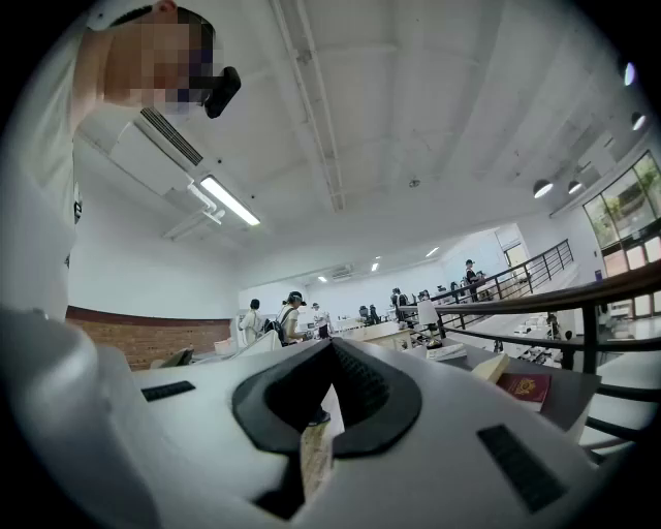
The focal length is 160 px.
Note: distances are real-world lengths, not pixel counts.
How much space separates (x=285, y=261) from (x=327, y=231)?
1188 millimetres

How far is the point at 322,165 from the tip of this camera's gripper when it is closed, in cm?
272.2

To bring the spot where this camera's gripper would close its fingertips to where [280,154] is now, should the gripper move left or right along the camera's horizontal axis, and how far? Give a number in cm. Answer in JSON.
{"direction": "left", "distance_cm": 77.6}

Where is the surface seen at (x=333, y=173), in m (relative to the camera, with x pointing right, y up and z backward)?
(0.003, 1.610, -2.571)

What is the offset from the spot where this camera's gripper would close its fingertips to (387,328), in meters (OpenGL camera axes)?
(0.924, -1.040, -2.307)

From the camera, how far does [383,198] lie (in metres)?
3.45

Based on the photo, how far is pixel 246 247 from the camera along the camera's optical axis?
12.327 feet

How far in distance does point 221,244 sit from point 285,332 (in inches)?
116.74

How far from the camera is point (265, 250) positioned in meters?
3.64

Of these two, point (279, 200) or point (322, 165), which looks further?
point (279, 200)

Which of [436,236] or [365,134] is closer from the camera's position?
[365,134]

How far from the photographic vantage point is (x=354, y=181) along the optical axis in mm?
2920

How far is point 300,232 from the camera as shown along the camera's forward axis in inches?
141.18

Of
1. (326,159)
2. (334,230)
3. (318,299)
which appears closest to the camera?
(326,159)

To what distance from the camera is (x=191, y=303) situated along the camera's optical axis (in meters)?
2.31

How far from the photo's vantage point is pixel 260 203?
2.82 m

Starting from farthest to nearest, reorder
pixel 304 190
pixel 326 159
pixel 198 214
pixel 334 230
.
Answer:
pixel 334 230, pixel 304 190, pixel 326 159, pixel 198 214

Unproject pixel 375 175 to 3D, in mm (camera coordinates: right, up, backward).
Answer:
(863, 1779, -2864)

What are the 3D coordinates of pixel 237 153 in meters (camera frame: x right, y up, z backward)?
(-1.361, 1.553, -1.737)

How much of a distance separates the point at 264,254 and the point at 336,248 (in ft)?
5.74

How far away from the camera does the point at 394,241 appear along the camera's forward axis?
324.6 cm

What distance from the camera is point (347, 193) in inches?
127.23

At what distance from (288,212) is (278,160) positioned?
4.369 feet

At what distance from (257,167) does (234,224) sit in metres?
1.40

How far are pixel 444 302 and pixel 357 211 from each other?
3.04m

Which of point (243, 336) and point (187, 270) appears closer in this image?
point (187, 270)

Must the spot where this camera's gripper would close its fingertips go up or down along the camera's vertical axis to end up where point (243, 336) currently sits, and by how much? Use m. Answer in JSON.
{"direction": "down", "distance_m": 1.604}
